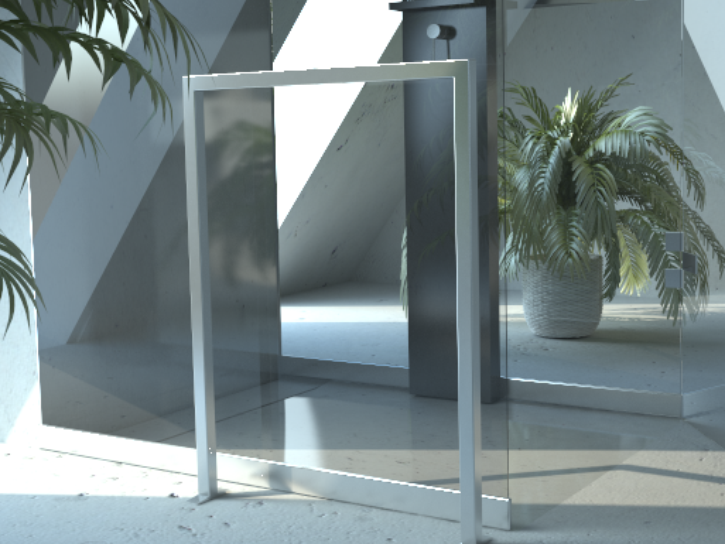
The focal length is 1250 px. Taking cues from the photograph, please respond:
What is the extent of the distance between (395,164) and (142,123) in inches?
25.2

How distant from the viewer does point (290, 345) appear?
2561 mm

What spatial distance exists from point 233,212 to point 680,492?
107 cm

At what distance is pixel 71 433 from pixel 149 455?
242mm

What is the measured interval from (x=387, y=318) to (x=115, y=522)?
2.17 feet

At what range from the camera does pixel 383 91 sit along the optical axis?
2.38m

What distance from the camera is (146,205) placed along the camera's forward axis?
2.73 meters

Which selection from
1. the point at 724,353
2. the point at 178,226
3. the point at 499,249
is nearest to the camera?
the point at 499,249

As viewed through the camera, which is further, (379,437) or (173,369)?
(173,369)

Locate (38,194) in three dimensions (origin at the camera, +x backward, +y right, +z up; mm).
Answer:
(-2895, -758, 182)

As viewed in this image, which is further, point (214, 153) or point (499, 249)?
point (214, 153)

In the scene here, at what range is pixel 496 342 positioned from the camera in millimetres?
2318

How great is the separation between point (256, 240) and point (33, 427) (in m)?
0.84

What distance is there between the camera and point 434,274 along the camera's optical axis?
2.37 meters

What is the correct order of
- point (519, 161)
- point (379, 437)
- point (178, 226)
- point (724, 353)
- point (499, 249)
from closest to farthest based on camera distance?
point (499, 249), point (379, 437), point (178, 226), point (724, 353), point (519, 161)

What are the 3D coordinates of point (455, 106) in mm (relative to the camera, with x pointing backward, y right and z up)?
(-2164, 159, 284)

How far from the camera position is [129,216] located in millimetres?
2754

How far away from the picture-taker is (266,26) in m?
2.51

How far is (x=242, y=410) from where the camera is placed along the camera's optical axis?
104 inches

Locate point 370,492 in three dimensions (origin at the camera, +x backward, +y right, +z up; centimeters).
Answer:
(-249, 2, -44)

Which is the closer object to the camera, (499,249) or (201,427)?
(499,249)

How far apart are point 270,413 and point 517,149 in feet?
3.72

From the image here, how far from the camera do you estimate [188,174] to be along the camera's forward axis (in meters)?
2.49
